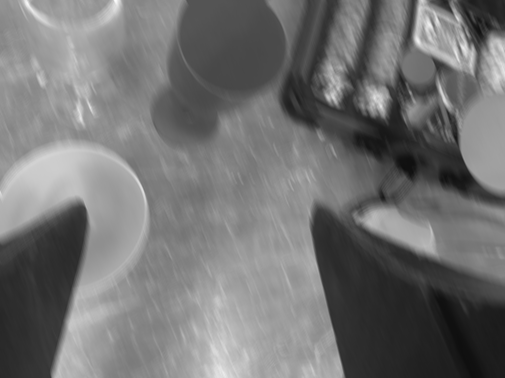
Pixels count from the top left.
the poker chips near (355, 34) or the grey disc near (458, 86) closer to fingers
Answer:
The poker chips.
